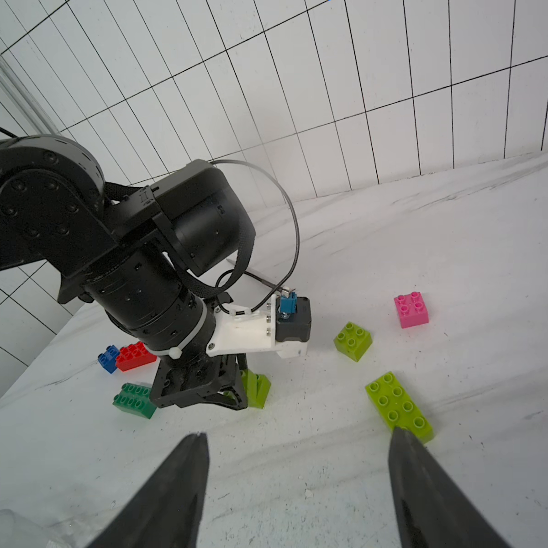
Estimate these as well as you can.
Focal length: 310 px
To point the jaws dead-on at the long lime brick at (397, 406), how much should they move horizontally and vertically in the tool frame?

3.7 inches right, then 5.8 inches down

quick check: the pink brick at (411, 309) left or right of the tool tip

Right

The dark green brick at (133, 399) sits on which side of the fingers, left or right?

Left

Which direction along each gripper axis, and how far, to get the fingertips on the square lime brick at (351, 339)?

2.5 inches right, then 5.4 inches down, then 9.0 inches forward

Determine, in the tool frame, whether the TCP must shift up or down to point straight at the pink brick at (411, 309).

Down

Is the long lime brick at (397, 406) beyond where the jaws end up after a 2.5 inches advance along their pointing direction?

Yes

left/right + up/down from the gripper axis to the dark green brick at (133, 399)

8.8 inches left, then 9.4 inches down

